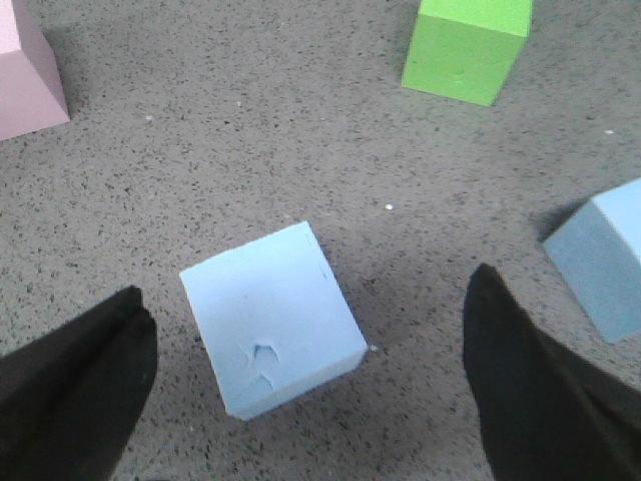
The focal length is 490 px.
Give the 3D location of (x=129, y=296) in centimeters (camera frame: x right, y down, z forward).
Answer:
(-3.7, 1.5, 9.5)

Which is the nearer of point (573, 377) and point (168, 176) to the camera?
point (573, 377)

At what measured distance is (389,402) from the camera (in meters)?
0.244

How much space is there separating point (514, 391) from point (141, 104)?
29.4cm

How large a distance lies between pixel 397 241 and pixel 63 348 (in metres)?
0.222

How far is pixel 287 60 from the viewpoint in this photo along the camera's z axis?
0.338 meters

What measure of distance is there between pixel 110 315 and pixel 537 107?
0.311 m

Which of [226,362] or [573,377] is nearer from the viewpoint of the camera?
[573,377]

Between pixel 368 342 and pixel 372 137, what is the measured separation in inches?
5.05

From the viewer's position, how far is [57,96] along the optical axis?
11.62 inches

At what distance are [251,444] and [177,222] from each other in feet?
0.411

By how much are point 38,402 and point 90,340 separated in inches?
0.55

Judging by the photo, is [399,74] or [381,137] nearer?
[381,137]

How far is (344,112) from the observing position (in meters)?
0.320

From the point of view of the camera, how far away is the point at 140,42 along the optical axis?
1.115 ft

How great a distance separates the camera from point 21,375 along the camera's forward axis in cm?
6.8

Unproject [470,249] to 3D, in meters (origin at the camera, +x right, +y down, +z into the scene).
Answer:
(0.085, 0.018, 0.281)

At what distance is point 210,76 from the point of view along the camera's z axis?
330mm

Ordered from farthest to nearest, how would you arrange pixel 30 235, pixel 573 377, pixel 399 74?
pixel 399 74
pixel 30 235
pixel 573 377

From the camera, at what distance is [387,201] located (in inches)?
11.51

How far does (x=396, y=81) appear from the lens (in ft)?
1.089

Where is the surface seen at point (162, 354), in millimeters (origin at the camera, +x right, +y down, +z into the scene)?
(-81, 69, 252)

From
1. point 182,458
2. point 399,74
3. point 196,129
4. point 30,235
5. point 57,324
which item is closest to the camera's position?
point 182,458
